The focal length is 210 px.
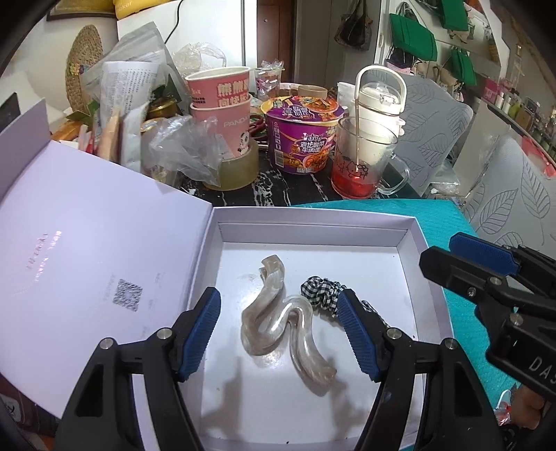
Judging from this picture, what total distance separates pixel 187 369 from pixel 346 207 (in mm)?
264

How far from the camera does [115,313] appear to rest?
103mm

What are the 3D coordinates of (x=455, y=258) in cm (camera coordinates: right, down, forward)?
(8.8, 1.2, 7.7)

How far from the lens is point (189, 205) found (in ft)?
0.597

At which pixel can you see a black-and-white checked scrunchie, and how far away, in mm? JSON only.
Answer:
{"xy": [321, 291], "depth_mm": 179}

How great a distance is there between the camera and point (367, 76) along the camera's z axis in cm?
55.8

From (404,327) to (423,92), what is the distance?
0.673 meters

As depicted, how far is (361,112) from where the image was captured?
0.957ft

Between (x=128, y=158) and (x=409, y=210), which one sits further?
(x=409, y=210)

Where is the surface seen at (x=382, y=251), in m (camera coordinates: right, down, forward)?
(0.128, 0.020, 0.235)

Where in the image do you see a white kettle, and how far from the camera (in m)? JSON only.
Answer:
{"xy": [382, 101], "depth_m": 0.256}

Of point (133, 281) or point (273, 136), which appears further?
point (273, 136)

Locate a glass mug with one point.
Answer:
(361, 163)

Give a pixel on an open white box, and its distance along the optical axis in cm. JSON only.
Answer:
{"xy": [312, 216], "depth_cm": 20.7}

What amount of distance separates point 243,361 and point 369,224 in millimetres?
184

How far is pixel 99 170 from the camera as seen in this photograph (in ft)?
0.456

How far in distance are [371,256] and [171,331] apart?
0.221m

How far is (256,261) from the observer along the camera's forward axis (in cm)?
22.5

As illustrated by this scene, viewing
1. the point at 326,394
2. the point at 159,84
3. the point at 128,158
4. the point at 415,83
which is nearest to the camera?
the point at 326,394

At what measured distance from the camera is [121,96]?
211 millimetres

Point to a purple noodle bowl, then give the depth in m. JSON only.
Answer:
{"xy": [303, 138], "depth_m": 0.282}

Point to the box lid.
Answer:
(87, 243)

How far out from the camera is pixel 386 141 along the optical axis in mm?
248
